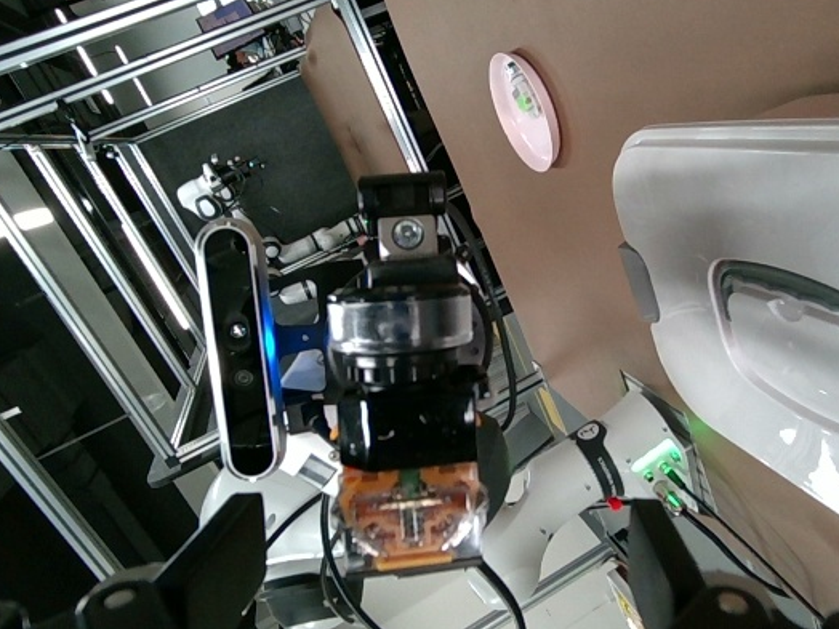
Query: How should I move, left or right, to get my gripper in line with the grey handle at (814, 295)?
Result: right
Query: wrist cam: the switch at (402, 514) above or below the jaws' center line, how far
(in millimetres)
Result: down: 48 millimeters
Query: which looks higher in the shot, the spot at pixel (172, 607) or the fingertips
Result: the fingertips
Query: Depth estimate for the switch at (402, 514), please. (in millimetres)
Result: 261 millimeters
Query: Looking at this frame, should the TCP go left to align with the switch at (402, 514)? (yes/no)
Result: yes
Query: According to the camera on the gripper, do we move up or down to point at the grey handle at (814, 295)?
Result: up
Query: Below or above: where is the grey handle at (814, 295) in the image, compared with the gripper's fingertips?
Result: above
